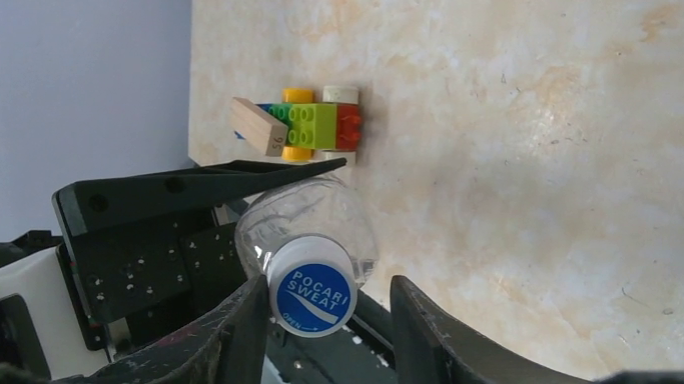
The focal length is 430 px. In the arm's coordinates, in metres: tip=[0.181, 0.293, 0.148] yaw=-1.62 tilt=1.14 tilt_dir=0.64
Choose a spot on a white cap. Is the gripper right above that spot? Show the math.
White cap: at (310, 268)
Where the gripper would land: (330, 280)
Error right in the picture ≈ 0.004 m
Error up in the picture ≈ 0.006 m
Picture right, in the arm's axes = (cos(yaw), sin(yaw)) = (cos(-1.62), sin(-1.62)) = (-0.049, -0.999)
Picture up, in the arm's axes = (-sin(yaw), cos(yaw)) = (0.999, -0.049)
Move = error right * picture right + error up * picture up = 0.004 * (-0.049, -0.999) + 0.006 * (0.999, -0.049) = (0.006, -0.004) m
Target = tip + move = (0.181, 0.293) + (0.006, -0.004) = (0.187, 0.289) m
Length of the move = sqrt(0.006^2 + (-0.004)^2) = 0.007 m
Lined up (within 0.02 m)? 0.007 < 0.02, so yes
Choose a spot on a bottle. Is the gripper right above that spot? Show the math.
Bottle: at (310, 207)
Where the gripper would land: (330, 280)
Error right in the picture ≈ -0.043 m
Error up in the picture ≈ 0.022 m
Picture right, in the arm's axes = (cos(yaw), sin(yaw)) = (cos(-1.62), sin(-1.62)) = (-0.049, -0.999)
Picture up, in the arm's axes = (-sin(yaw), cos(yaw)) = (0.999, -0.049)
Move = error right * picture right + error up * picture up = -0.043 * (-0.049, -0.999) + 0.022 * (0.999, -0.049) = (0.024, 0.042) m
Target = tip + move = (0.181, 0.293) + (0.024, 0.042) = (0.205, 0.335) m
Length of the move = sqrt(0.024^2 + 0.042^2) = 0.048 m
Lined up (within 0.02 m)? 0.048 >= 0.02, so no
